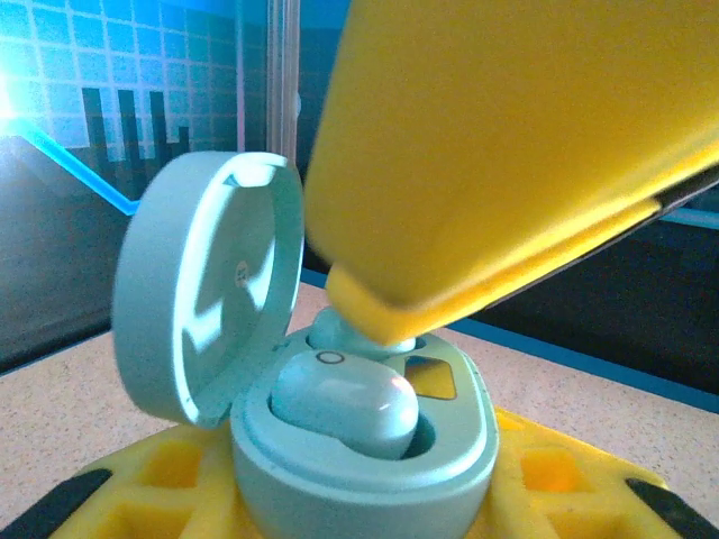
dist the seated earbud @ 348,398 to the pale blue charging case @ 220,218 - 32 millimeters
the pale blue charging case depth - 65 millimeters
the seated earbud @ 348,398 end-to-end length - 20 millimeters
